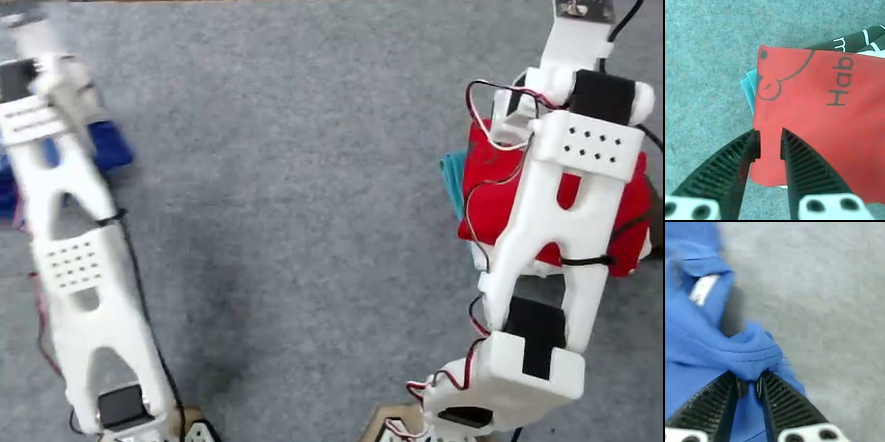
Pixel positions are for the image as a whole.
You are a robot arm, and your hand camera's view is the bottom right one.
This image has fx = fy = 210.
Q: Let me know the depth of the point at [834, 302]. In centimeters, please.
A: 20.8 cm
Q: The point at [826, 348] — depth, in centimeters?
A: 20.8 cm
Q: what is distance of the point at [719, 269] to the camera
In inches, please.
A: 6.1 in
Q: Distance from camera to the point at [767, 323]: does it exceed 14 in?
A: No
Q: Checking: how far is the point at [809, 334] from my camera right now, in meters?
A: 0.207 m
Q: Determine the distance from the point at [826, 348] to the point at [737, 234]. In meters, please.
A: 0.138 m
